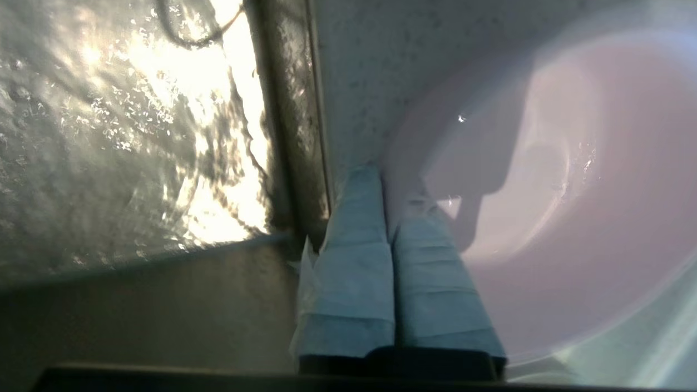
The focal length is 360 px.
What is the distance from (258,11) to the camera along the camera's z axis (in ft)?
0.995

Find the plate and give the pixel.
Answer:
(552,206)

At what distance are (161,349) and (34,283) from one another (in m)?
0.166

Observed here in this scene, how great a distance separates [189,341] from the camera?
1.133ft

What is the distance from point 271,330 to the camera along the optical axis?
345mm

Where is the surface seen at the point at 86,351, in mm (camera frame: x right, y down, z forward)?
(-254, 151, 344)

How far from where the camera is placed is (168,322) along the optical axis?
14.07 inches

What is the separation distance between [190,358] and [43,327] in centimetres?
16.0

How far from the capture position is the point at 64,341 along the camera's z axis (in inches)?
13.73

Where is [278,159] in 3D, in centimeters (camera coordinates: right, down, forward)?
(-7.2, -3.8, 36.9)

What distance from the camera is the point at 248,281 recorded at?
1.249 ft

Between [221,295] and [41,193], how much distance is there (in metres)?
0.195

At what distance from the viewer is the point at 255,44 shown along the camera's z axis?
315 mm

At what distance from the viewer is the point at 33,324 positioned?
0.356m

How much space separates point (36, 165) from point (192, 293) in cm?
18.6
